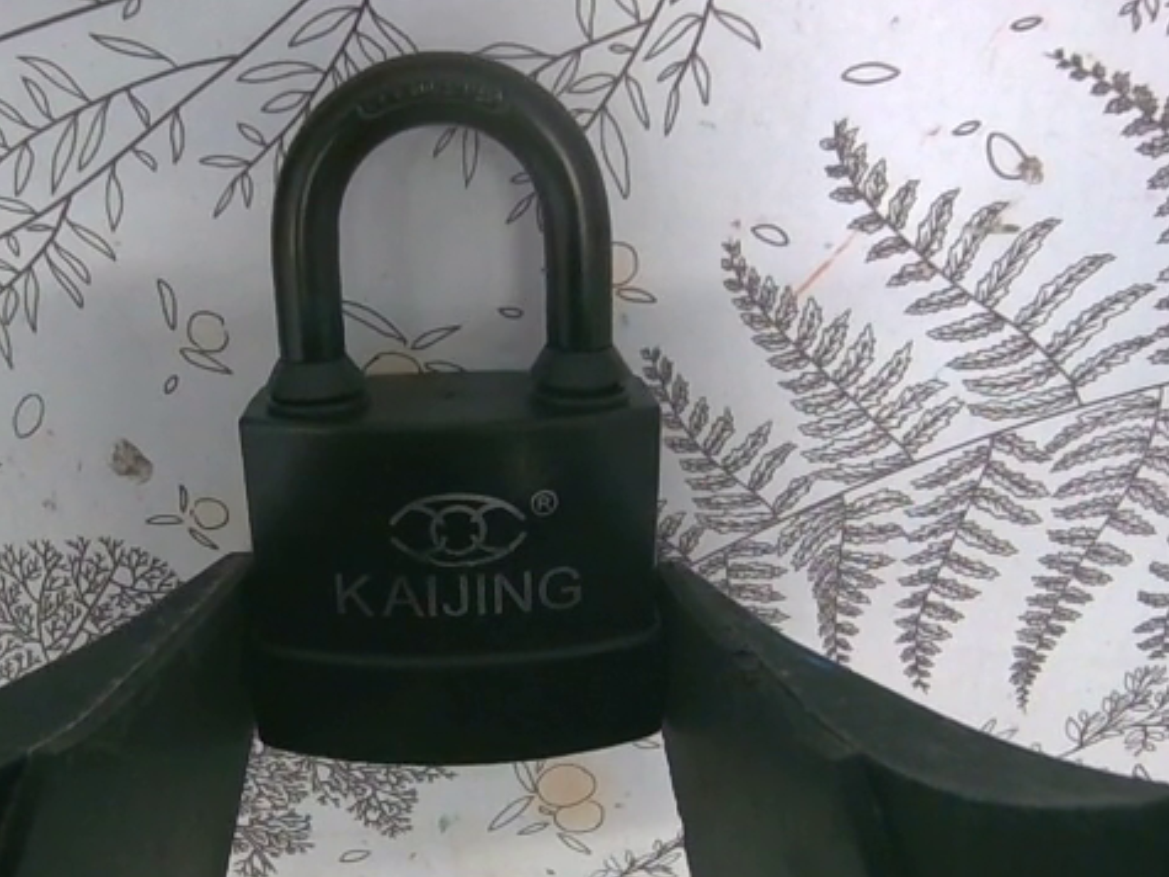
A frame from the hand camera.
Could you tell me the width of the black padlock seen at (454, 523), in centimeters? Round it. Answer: approx. 5 cm
